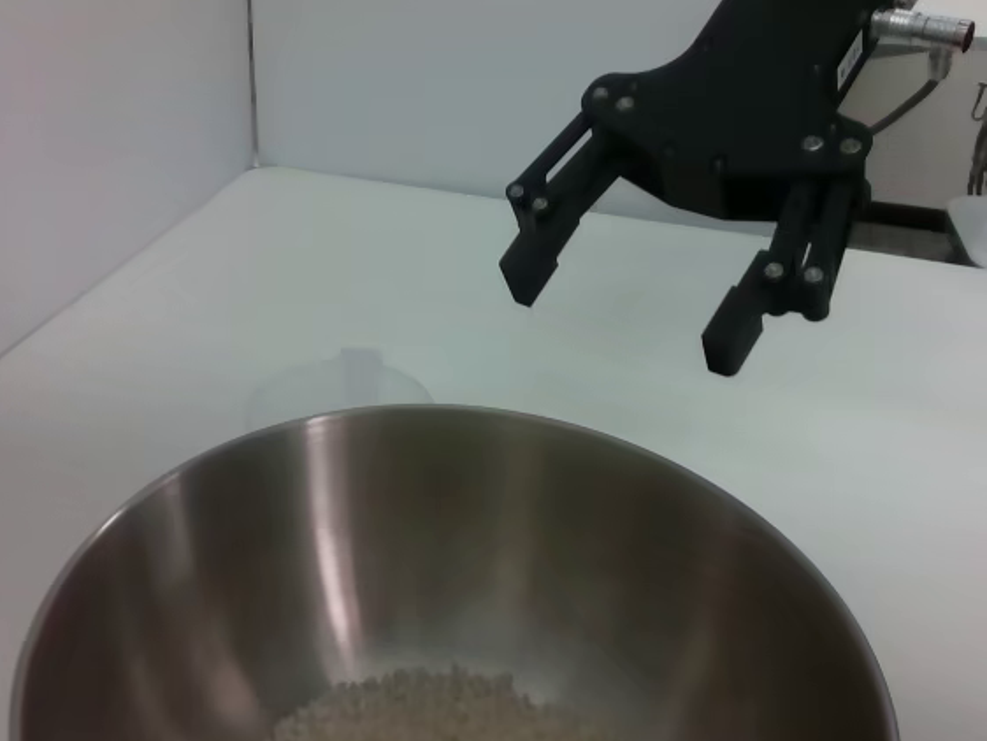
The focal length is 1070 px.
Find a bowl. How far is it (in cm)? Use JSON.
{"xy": [322, 553], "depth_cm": 37.1}
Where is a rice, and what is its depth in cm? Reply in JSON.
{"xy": [403, 740], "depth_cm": 35.6}
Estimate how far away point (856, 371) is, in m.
0.593
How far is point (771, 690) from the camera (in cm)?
30.9
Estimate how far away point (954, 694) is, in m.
0.394
